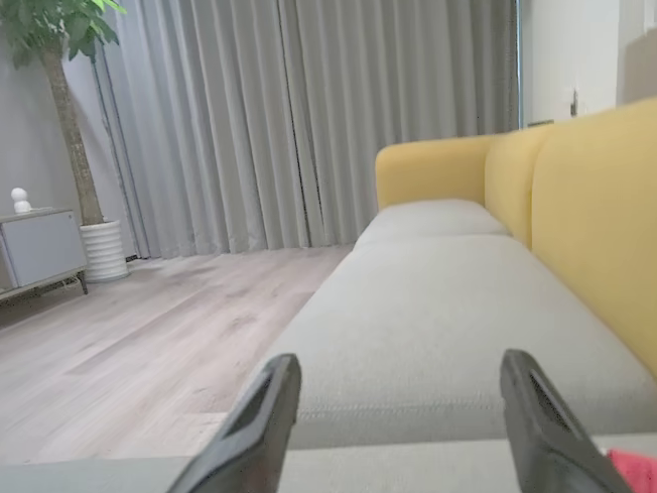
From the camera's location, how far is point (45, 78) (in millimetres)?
3480

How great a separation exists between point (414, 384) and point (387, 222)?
153.2 centimetres

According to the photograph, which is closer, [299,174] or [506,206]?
[506,206]

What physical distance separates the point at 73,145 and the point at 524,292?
10.461 feet

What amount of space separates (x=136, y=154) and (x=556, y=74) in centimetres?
295.3

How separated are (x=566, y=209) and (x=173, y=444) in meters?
1.078

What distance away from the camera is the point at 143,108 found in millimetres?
3919

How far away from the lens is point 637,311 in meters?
0.665

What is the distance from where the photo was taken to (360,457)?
1.302 ft

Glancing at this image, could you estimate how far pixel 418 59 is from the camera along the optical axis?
137.25 inches

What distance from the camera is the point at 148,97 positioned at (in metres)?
3.901

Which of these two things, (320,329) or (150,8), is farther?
(150,8)

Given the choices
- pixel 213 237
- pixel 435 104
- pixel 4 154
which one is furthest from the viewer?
pixel 213 237

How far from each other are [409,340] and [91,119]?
379.5cm

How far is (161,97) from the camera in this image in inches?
152.81

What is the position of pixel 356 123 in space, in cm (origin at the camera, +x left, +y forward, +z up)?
(-20.3, 363.0, 84.0)

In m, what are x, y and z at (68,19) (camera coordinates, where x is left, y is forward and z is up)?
(1.423, 3.134, 1.233)

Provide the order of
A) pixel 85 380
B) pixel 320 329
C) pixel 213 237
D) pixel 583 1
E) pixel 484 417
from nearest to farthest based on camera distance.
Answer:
pixel 484 417 → pixel 320 329 → pixel 85 380 → pixel 583 1 → pixel 213 237

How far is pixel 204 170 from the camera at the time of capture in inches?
153.83

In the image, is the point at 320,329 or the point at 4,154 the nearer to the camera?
the point at 320,329

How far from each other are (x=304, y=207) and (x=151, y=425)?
8.583 ft

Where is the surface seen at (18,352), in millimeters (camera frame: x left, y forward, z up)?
(1235, 2094, -429)

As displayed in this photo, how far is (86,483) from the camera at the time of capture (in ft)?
1.365
